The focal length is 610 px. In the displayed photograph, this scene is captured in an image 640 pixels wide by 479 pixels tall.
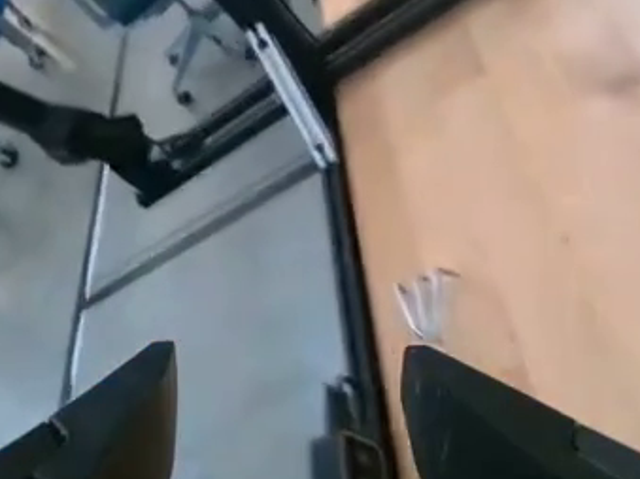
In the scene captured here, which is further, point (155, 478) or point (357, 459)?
point (357, 459)

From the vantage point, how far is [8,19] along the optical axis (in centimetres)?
441.1

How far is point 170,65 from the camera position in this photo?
3132 mm

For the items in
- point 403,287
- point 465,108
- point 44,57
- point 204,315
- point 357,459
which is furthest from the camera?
point 44,57

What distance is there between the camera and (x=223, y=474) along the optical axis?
1603 mm

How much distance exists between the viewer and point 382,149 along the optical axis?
0.576 meters

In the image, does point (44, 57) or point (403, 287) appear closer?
point (403, 287)

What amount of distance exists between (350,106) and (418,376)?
1.839ft

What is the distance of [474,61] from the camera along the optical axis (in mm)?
562

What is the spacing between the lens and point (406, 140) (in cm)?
56.2

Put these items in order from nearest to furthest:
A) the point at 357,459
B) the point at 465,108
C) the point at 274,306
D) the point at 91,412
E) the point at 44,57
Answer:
1. the point at 91,412
2. the point at 357,459
3. the point at 465,108
4. the point at 274,306
5. the point at 44,57

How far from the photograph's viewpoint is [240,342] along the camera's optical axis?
1818 millimetres

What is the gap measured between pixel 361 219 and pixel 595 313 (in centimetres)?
21.4

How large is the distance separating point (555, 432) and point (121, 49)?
406.3cm

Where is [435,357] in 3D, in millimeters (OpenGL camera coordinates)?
(18, -19, -101)

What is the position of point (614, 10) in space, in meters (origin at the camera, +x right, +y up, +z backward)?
(0.219, 0.172, -0.500)

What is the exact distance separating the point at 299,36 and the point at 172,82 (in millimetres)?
2534

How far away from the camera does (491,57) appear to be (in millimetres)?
552

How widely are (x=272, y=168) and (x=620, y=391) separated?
1.428 ft

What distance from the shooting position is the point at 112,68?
3.661 metres

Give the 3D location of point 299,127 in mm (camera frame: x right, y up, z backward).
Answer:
(-23, 111, -616)

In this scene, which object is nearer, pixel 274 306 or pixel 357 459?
pixel 357 459

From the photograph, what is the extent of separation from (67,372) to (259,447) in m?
1.139
